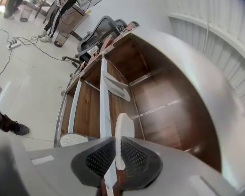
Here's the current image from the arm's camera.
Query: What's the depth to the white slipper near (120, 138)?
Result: 10.3 centimeters
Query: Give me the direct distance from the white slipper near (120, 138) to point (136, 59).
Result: 59.0 centimeters
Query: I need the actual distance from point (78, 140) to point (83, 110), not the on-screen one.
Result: 21.9 centimeters
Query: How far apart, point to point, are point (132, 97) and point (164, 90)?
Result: 28.2 centimeters
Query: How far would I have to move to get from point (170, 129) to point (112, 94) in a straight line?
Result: 44.7 centimeters
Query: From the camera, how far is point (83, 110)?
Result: 47.7 centimeters
